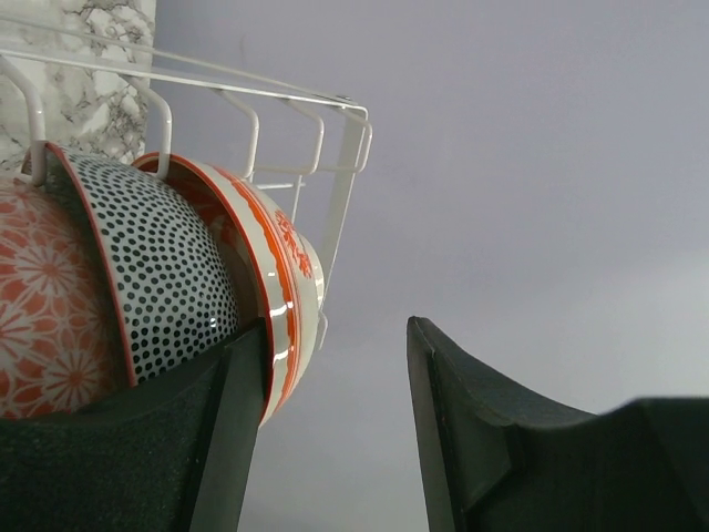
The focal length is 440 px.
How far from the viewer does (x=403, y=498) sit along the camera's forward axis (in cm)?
66.5

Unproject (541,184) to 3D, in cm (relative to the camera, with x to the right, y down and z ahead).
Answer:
(20.9, -10.0, 49.6)

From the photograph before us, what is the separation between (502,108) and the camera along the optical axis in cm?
46.9

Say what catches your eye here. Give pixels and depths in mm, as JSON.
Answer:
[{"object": "dark speckled bowl", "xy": [167, 278], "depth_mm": 108}, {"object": "orange flower bowl", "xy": [44, 321], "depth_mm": 87}, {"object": "orange-red rimmed bowl", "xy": [278, 267], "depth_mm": 135}]

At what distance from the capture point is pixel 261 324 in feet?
0.440

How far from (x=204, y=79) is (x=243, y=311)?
105mm

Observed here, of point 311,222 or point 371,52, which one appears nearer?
point 371,52

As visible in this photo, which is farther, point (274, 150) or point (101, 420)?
point (274, 150)

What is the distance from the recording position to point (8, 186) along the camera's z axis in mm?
104

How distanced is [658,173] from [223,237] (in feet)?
1.727

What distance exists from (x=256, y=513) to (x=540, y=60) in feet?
2.419

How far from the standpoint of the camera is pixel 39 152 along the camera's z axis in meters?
0.116

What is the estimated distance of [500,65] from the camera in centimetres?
45.5

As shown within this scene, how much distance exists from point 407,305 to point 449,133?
8.36 inches

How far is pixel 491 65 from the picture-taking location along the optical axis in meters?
0.455

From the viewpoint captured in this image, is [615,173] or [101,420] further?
[615,173]

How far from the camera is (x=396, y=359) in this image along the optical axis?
58.0 centimetres

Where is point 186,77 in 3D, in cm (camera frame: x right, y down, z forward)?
(-6.7, -7.6, 16.8)
